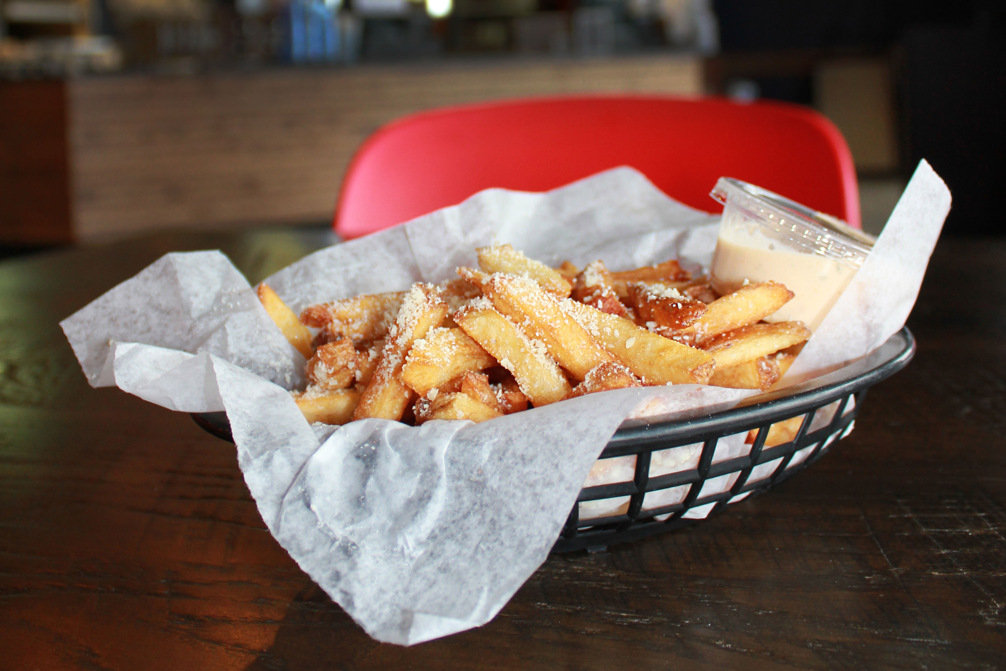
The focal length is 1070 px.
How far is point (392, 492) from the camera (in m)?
0.29
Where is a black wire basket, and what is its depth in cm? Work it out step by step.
Location: (705, 454)
Endpoints: (212, 433), (906, 363)
Apparent size = sqrt((906 - 212)^2 + (433 - 363)^2) = 698 px
Physical size ≈ 19.9 cm
Distance from the camera = focal length * physical size / apparent size = 1070 * 19.9 / 698 = 30.5 cm
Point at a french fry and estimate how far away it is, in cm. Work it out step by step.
Location: (643, 348)
Endpoints: (562, 306), (707, 380)
Apparent size = sqrt((707 - 562)^2 + (380 - 306)^2) = 163 px
Physical size ≈ 5.0 cm
Distance from the camera = focal length * physical size / apparent size = 1070 * 5.0 / 163 = 32.8 cm
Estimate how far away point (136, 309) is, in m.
0.40
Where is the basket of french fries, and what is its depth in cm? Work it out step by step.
Location: (514, 382)
Endpoints: (92, 382), (906, 334)
Apparent size = sqrt((906 - 92)^2 + (382 - 334)^2) = 815 px
Physical size ≈ 25.3 cm
Distance from the camera = focal length * physical size / apparent size = 1070 * 25.3 / 815 = 33.2 cm
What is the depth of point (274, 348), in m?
0.39
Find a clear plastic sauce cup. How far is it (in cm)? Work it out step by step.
Location: (784, 249)
Endpoints: (711, 195), (848, 284)
Apparent size = sqrt((848 - 711)^2 + (284 - 195)^2) = 163 px
Physical size ≈ 6.1 cm
Distance from the camera = focal length * physical size / apparent size = 1070 * 6.1 / 163 = 40.0 cm
